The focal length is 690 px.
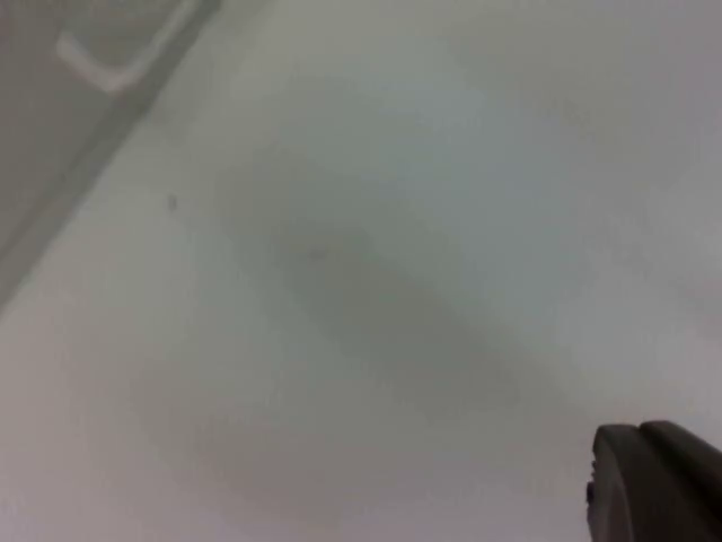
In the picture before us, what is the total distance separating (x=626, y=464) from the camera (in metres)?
0.101

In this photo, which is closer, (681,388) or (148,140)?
(681,388)

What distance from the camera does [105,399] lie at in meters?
0.264

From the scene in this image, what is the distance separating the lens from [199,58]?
0.836 ft

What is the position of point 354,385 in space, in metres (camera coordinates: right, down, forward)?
(-0.004, 0.035, 0.235)

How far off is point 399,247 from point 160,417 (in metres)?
0.109

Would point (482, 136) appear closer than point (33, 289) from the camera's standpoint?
Yes

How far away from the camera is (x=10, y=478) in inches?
10.88

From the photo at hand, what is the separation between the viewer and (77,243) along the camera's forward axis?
0.269 m

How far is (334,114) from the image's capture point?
0.784 ft

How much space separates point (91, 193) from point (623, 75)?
0.633 feet

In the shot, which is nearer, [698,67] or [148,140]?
[698,67]

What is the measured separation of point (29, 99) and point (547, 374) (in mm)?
183

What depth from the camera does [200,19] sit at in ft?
0.825

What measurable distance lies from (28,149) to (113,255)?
0.050 m

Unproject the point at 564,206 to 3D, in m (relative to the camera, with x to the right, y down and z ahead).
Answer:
(0.062, -0.024, 0.216)

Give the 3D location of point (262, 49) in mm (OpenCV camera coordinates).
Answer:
(-37, -83, 247)

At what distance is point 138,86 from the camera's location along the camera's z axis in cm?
25.1

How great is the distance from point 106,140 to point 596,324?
7.29 inches

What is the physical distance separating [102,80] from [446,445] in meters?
0.167

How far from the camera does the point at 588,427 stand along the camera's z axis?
0.701ft
